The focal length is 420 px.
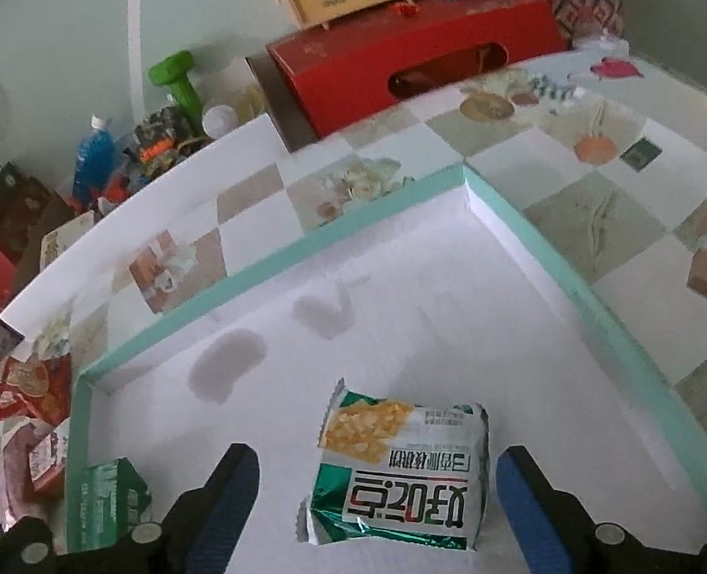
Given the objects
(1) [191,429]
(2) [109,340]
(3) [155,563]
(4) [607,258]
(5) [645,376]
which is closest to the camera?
(3) [155,563]

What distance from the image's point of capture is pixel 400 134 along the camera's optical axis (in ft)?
1.048

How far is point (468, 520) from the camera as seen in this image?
11.7 centimetres

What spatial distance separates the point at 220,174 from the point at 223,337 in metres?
0.201

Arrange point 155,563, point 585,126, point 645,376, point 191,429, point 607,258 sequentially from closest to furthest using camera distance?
1. point 155,563
2. point 645,376
3. point 607,258
4. point 191,429
5. point 585,126

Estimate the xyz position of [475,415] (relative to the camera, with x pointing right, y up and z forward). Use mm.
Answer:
(44, -46, 142)

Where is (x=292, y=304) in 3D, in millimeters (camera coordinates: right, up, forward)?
(-36, -10, 244)

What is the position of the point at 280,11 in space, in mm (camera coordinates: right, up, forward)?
(-117, 433, 541)

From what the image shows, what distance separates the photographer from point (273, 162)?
15.38 inches

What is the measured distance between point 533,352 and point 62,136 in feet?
2.444

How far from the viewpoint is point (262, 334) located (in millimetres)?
239

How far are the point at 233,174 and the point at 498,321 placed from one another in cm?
30.0

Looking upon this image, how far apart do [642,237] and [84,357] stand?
0.409 m

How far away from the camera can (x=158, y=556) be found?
0.063 m

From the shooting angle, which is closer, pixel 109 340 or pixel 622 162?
pixel 622 162

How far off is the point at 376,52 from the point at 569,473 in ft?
1.388

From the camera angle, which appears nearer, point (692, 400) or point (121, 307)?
point (692, 400)

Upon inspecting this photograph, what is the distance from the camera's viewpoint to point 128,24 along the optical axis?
0.476 m

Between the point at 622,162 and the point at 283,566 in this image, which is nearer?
the point at 283,566

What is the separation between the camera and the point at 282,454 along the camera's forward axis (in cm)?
18.6

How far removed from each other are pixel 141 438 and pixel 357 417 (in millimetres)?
158

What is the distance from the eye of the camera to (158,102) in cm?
58.1

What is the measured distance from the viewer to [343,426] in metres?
0.151
